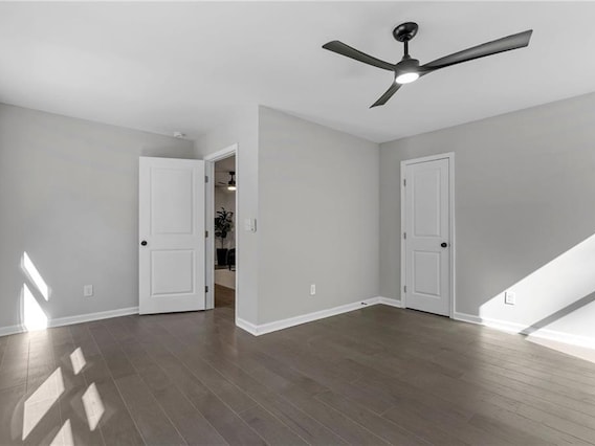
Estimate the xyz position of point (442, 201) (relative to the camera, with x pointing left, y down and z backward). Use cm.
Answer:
(-194, -29, -431)

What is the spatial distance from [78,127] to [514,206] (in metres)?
5.25

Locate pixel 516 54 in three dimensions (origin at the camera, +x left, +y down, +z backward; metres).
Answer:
(-1.70, -1.30, -2.49)

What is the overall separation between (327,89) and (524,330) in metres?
3.35

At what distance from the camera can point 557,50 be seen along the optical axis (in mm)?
2423

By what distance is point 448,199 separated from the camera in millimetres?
4243

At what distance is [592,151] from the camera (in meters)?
3.18

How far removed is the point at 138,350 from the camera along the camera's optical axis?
305cm

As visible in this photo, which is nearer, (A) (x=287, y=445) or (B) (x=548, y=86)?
(A) (x=287, y=445)

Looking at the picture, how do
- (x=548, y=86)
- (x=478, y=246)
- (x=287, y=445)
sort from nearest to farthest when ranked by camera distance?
(x=287, y=445) < (x=548, y=86) < (x=478, y=246)

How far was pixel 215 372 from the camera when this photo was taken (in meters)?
2.60

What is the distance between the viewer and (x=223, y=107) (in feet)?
11.8

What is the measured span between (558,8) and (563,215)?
2.17 meters

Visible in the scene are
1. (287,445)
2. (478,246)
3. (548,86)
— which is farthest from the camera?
(478,246)

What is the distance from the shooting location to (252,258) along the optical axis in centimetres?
357

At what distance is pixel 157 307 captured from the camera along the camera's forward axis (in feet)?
14.0

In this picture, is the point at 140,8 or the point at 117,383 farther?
the point at 117,383

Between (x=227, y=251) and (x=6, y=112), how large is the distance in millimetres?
6515

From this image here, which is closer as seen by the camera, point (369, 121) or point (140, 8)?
point (140, 8)

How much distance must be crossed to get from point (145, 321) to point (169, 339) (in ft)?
2.66

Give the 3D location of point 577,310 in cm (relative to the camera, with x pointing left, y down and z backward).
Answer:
(-280, 87, -322)

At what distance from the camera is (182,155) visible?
15.9 feet

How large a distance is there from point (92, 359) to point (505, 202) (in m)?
4.52
